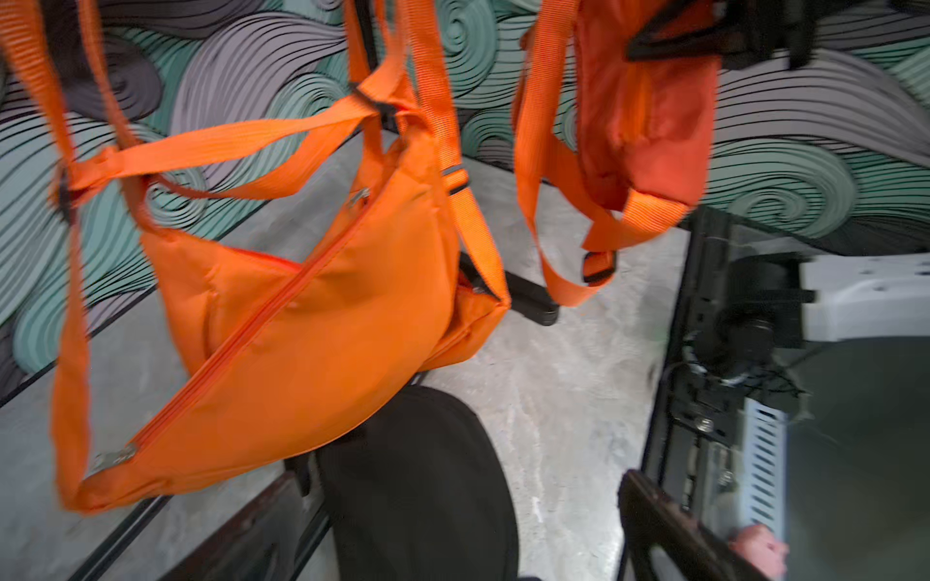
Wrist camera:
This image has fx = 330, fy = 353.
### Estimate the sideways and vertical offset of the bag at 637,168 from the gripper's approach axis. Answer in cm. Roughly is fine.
right by 13, up by 6

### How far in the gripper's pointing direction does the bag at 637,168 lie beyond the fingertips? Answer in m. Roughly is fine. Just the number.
0.20

